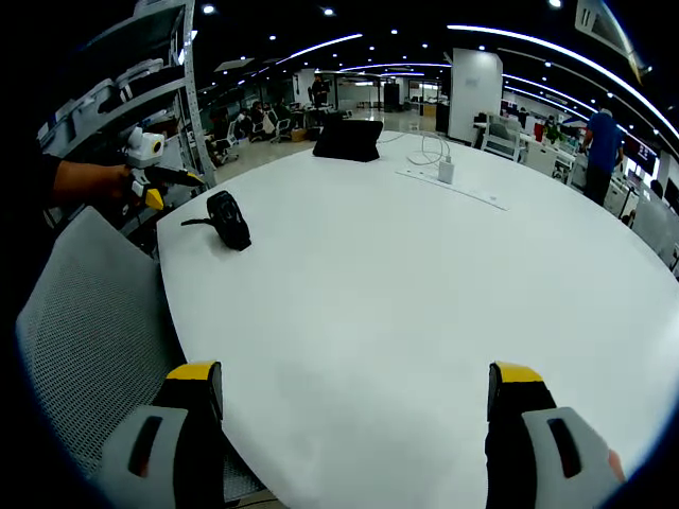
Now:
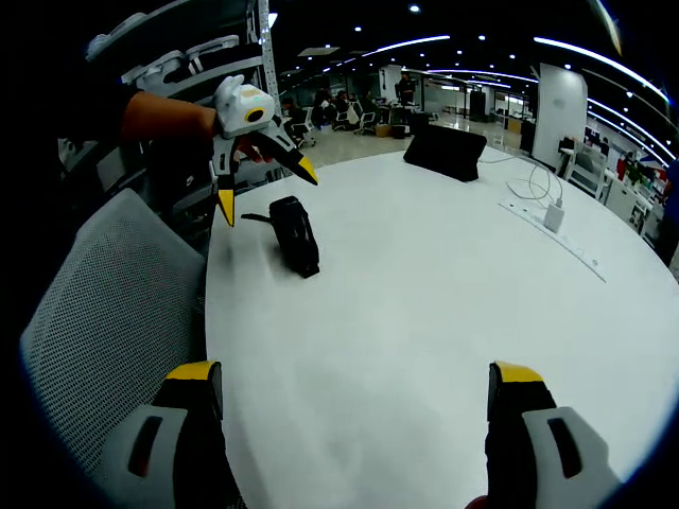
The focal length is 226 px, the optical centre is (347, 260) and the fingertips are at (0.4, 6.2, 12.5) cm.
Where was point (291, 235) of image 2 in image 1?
[226, 218]
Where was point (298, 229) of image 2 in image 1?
[231, 212]
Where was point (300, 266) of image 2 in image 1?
[236, 242]
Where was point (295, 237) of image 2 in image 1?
[229, 218]
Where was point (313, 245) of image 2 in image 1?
[243, 224]
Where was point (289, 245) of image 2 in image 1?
[225, 228]
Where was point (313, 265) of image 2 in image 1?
[246, 239]
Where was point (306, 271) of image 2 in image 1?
[241, 245]
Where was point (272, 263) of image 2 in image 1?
[214, 248]
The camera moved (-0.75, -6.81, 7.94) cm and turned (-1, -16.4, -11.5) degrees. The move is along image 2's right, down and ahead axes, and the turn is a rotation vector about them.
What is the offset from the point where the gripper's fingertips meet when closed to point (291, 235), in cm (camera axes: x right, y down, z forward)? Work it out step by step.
Match in image 1: (226, 218)
Lens distortion: too large to triangulate
Depth ≈ 26.8 cm
Right of the camera ≈ -6.9 cm
Down from the camera ≈ -3.0 cm
Offset = (right, down, depth) - fingertips = (-6.9, -3.0, 26.8) - (0.4, 6.2, 12.5) = (-7.3, -9.2, 14.3) cm
Between the fingers? no
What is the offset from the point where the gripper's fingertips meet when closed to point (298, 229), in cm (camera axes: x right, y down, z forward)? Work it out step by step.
Match in image 1: (231, 212)
Lens distortion: too large to triangulate
Depth ≈ 27.0 cm
Right of the camera ≈ -6.0 cm
Down from the camera ≈ -3.8 cm
Offset = (right, down, depth) - fingertips = (-6.0, -3.8, 27.0) - (0.4, 6.2, 12.5) = (-6.4, -10.0, 14.5) cm
Between the fingers? no
